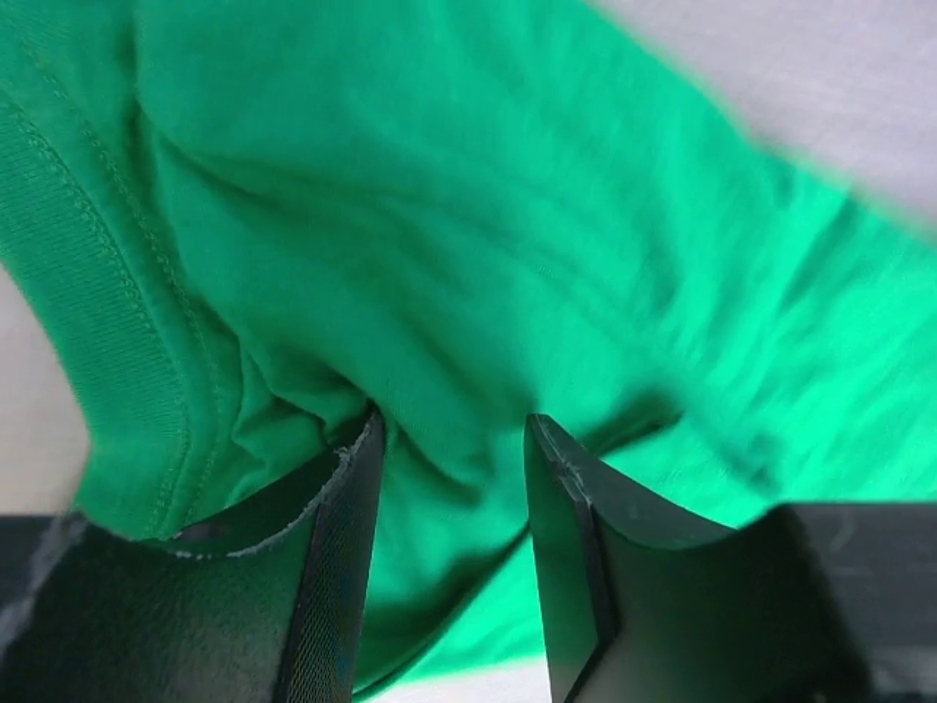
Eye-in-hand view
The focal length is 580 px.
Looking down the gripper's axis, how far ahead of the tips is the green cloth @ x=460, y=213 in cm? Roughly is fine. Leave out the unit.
3
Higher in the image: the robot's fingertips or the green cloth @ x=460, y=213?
the green cloth @ x=460, y=213
